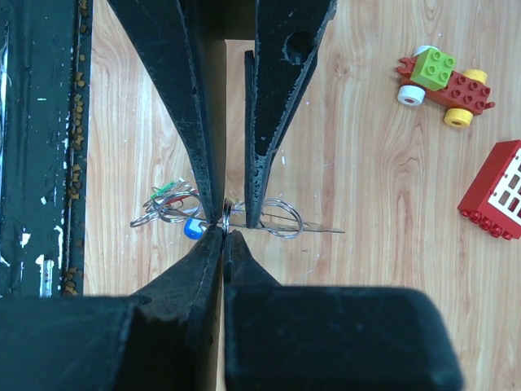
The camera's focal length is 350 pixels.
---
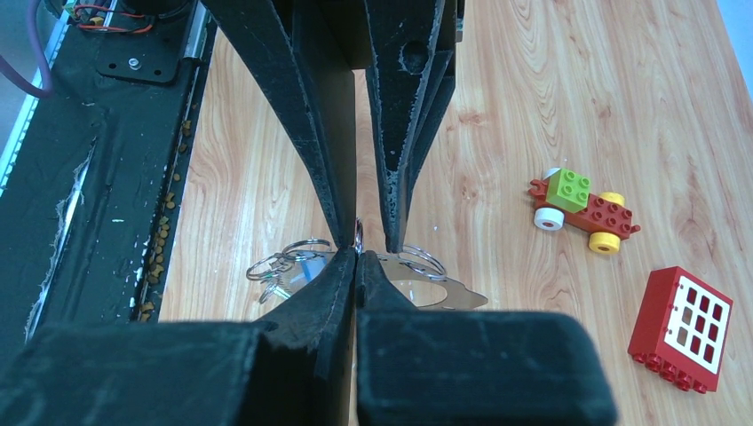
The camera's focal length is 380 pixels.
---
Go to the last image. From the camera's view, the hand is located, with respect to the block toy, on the left.
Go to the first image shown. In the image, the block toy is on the right.
